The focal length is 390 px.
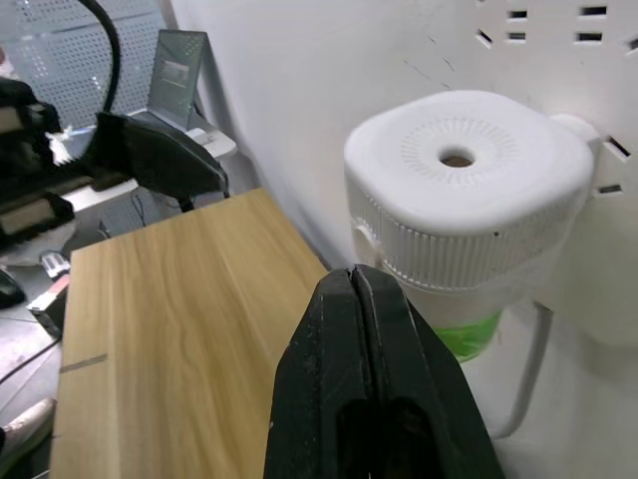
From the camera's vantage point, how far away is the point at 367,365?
65 millimetres

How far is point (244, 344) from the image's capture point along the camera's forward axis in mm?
373

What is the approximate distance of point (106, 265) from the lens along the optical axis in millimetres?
520

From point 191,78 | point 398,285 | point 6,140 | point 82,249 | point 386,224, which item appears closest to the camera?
point 398,285

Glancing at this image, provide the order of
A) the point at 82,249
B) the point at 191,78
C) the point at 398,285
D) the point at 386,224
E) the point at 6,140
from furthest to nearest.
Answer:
the point at 191,78
the point at 82,249
the point at 6,140
the point at 386,224
the point at 398,285

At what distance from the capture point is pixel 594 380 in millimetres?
179

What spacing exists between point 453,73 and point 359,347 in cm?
17.5

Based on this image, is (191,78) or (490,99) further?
(191,78)

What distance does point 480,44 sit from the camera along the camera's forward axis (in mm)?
145

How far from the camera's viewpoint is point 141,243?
551mm

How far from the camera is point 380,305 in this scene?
75mm

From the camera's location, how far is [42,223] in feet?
0.56

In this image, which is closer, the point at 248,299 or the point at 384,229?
the point at 384,229

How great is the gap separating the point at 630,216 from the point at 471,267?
0.201 ft

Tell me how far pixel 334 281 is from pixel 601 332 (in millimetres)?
142

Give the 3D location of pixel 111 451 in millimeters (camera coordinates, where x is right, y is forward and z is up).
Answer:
(-164, 306, -166)

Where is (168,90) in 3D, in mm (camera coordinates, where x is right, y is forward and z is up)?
(-361, 930, 364)

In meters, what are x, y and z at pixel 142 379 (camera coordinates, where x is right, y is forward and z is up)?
(-0.163, 0.358, -0.127)

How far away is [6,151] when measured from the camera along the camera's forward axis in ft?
0.50

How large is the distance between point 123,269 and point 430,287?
0.49 metres

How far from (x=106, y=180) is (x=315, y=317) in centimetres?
16.5

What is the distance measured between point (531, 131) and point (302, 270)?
0.36 meters

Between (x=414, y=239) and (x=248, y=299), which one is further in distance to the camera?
(x=248, y=299)
